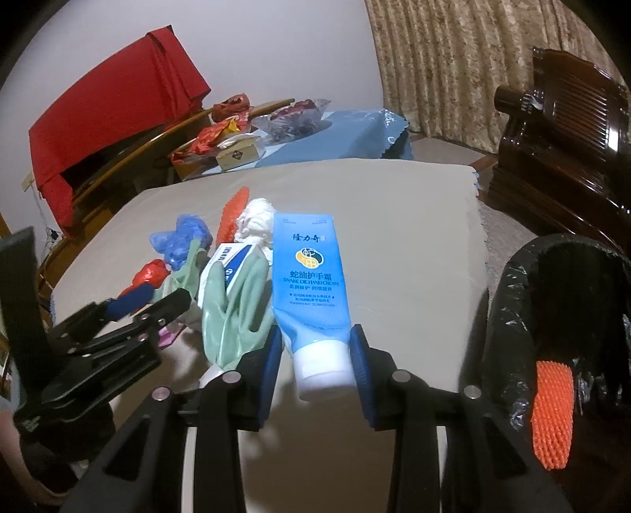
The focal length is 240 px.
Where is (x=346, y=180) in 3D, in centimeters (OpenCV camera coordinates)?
(4.9, -14.1, 37.1)

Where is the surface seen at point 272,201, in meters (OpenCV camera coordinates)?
(-0.071, -0.111, 0.384)

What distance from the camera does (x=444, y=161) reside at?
139.9 centimetres

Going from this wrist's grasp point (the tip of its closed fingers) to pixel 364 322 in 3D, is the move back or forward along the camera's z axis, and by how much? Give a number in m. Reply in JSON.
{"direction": "forward", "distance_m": 0.064}

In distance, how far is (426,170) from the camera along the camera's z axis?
1.139 ft

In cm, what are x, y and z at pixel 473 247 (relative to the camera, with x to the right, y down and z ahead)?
(16.9, -2.3, 22.0)

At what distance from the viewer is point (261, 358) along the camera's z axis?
9.3 cm

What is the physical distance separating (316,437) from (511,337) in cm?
14.3

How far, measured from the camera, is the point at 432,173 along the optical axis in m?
0.337

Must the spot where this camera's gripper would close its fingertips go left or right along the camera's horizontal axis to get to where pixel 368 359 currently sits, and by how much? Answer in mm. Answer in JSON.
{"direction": "right", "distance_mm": 20}

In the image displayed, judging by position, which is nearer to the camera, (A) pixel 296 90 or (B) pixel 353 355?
(B) pixel 353 355

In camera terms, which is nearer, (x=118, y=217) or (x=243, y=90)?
(x=118, y=217)

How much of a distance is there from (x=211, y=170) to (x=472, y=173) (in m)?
0.675

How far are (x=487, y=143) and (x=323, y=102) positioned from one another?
63.27 inches

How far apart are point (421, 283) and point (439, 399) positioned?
0.495 ft

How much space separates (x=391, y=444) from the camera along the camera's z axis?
122 mm

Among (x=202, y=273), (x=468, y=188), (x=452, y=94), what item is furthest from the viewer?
(x=452, y=94)

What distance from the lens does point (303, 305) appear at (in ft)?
0.406

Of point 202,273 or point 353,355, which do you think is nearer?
point 353,355

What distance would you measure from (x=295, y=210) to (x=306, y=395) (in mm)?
282

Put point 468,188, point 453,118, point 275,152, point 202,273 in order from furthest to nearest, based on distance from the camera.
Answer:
point 453,118 → point 275,152 → point 468,188 → point 202,273

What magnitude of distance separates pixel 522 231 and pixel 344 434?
1187 mm

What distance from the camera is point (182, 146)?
1067mm

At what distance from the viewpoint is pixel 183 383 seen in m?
0.187

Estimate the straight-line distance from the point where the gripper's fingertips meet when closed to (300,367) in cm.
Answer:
2.9

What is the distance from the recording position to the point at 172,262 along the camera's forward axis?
0.963 feet

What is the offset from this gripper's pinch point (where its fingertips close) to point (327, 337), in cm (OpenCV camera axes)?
(0.4, -0.4, -1.7)
